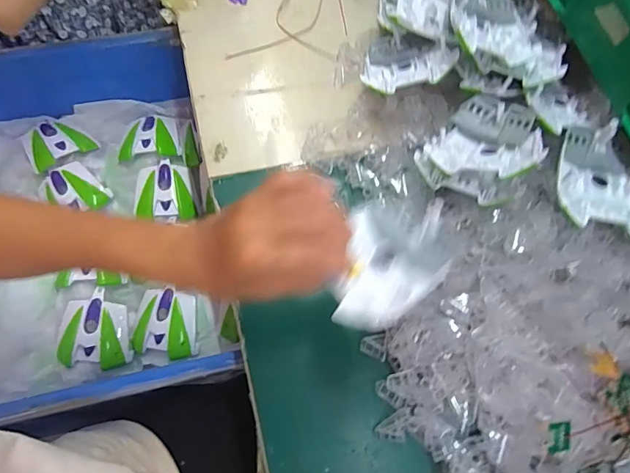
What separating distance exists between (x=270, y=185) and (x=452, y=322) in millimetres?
204

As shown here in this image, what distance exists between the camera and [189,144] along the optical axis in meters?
0.685

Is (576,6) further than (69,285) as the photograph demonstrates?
No

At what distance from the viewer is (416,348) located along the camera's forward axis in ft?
1.198

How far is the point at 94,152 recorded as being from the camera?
0.660 metres

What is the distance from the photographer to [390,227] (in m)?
0.329

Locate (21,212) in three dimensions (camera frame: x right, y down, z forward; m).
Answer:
(-0.224, -0.018, 0.320)

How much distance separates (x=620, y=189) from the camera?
39.6cm

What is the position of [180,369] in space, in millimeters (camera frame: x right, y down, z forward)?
(-142, 140, 433)

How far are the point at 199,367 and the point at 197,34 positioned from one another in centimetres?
40.5

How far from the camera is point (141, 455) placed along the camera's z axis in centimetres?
42.4

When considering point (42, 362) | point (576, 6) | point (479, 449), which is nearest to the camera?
point (479, 449)

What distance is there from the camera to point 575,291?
0.361 m

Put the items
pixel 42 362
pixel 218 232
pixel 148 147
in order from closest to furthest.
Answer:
1. pixel 218 232
2. pixel 42 362
3. pixel 148 147

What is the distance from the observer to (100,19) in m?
0.665

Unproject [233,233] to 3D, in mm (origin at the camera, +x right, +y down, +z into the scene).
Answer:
(-53, -2, 271)

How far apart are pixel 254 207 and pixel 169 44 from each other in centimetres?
44.9

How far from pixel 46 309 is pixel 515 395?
57.9cm

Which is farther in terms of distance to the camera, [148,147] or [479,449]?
[148,147]

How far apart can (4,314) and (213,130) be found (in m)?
0.374

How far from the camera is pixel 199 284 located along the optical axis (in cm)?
29.3

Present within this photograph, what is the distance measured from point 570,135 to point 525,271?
15.6 centimetres

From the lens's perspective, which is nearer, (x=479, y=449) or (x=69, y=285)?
(x=479, y=449)
